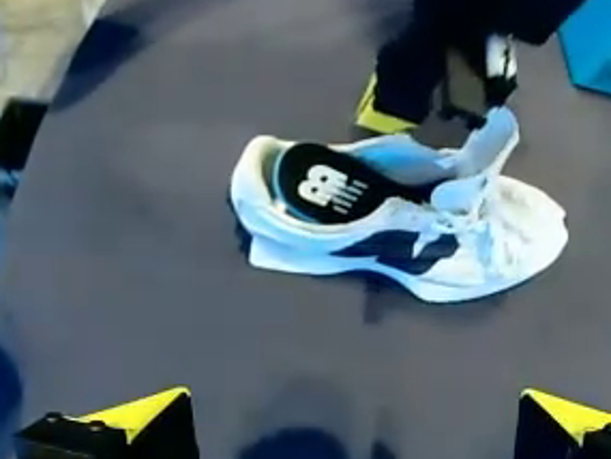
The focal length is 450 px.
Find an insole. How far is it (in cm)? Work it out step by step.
Pixel: (324, 187)
Edge pixels: (335, 223), (359, 159)
Apparent span = √((359 - 335)² + (223 - 159)²) = 68 px
Actual span ≈ 5.4 cm
Distance from the camera = focal length × actual span / apparent span = 450 × 5.4 / 68 = 35.7 cm
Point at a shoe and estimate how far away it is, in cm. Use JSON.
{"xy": [406, 211], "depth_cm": 31.6}
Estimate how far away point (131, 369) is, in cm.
34.8
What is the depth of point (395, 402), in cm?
36.0
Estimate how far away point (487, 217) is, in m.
0.350
